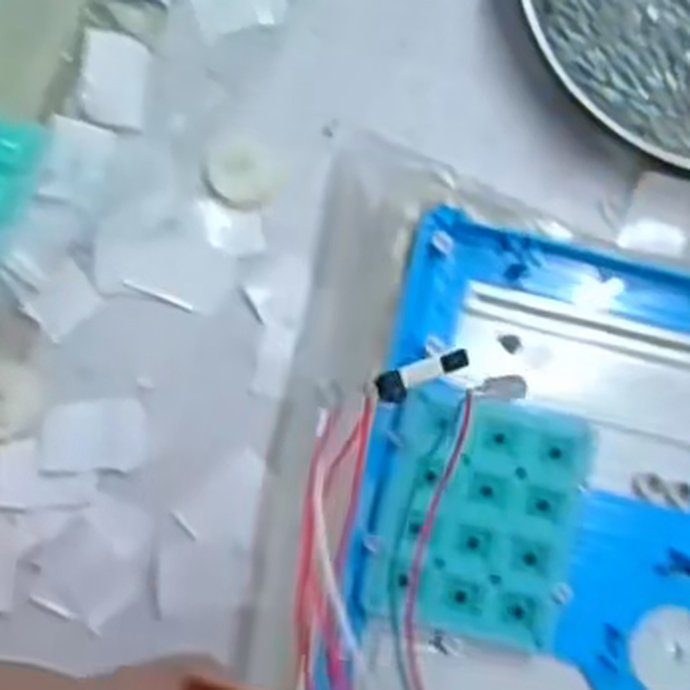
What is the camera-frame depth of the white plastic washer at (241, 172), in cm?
34.6
